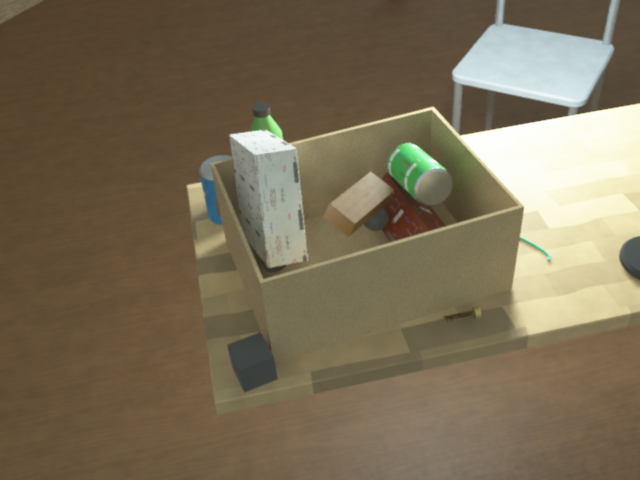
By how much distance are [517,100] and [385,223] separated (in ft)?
6.991

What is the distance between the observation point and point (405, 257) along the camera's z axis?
1.056m

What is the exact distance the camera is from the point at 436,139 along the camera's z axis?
1301mm

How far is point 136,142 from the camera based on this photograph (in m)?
3.089

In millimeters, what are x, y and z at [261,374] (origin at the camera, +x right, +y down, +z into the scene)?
(-84, 192, 1059)

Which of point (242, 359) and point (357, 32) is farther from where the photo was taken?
point (357, 32)

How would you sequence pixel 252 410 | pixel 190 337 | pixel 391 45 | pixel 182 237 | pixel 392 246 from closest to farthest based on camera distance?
pixel 392 246, pixel 252 410, pixel 190 337, pixel 182 237, pixel 391 45

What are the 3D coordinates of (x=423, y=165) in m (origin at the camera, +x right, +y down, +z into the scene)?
(0.163, -0.117, 1.167)

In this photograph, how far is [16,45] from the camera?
3849 millimetres

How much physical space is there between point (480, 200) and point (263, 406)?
3.566 ft

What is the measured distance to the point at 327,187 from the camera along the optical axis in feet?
4.313

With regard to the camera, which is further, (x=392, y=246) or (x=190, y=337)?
(x=190, y=337)

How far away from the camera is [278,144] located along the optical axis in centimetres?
109.0

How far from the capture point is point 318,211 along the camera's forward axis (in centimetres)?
134.2

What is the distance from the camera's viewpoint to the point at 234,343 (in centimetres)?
107.0

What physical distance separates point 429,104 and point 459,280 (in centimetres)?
214.6

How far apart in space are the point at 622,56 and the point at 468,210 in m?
2.511
